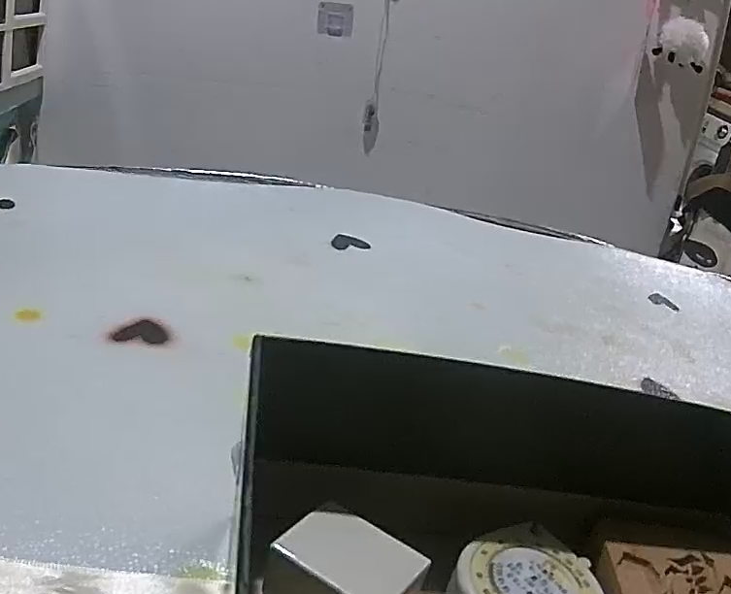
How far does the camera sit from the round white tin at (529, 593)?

roughly 203 mm

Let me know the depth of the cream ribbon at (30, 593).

roughly 182 mm

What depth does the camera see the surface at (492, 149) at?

roughly 1232 mm

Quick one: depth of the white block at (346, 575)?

roughly 191 mm

